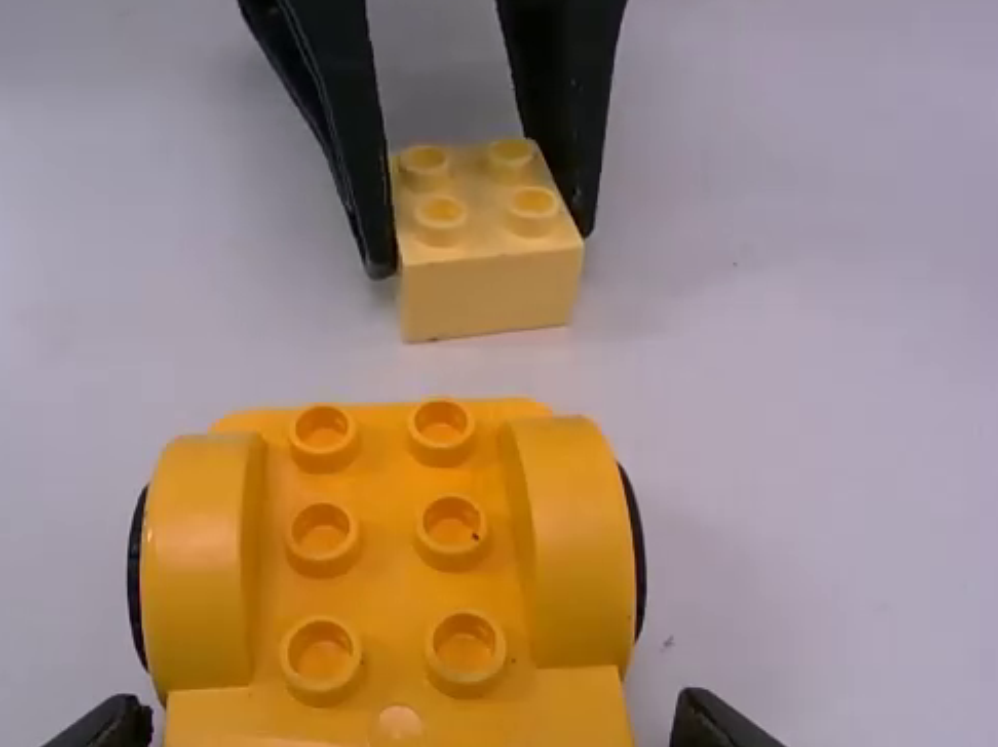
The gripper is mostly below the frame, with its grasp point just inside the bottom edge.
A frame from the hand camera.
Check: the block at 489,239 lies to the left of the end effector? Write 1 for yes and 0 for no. 0
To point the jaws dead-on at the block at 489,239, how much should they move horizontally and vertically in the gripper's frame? 1.3 cm right; 4.4 cm up
